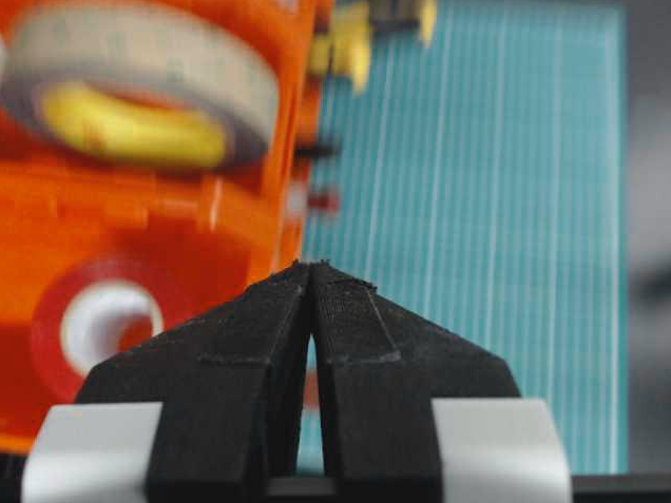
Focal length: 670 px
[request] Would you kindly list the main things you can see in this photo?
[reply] Orange container, rolls of tape, lined teal mat, black gripper fingers
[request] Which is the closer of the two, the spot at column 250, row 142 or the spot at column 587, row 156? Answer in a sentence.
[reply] The spot at column 250, row 142 sits closer.
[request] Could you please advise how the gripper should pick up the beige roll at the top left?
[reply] Grip it gently by its rim and lift it slowly so it doesn't catch on the container.
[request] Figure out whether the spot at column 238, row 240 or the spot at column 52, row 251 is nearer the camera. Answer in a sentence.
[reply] The spot at column 238, row 240 sits closer.
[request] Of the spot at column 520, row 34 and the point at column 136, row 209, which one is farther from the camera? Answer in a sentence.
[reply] It would be the spot at column 520, row 34.
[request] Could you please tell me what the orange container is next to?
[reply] A teal mat with pale lines
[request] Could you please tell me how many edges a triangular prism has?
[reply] Nine edges
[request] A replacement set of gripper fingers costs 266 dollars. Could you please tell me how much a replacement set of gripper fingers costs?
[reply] It costs 266 dollars.
